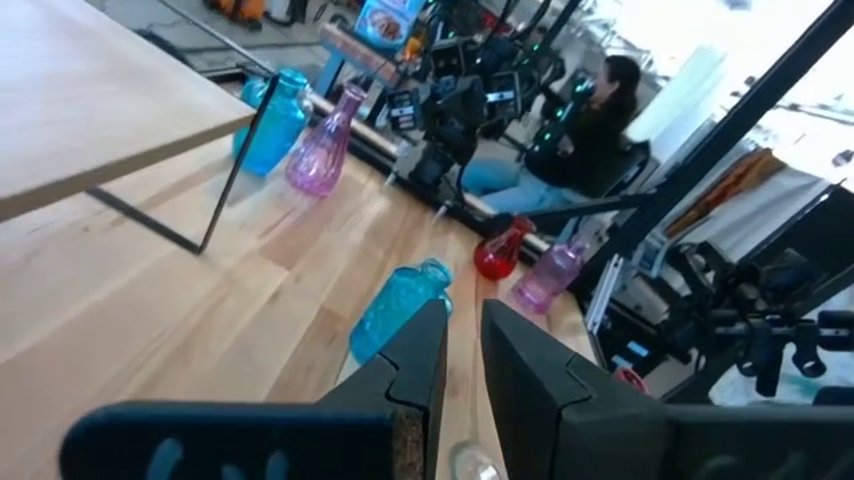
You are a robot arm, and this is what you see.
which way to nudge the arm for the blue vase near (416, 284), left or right Left.
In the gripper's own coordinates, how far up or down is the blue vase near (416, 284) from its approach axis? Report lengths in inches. 4.1 inches down.
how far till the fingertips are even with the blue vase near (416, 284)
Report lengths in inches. Roughly 9.5 inches.
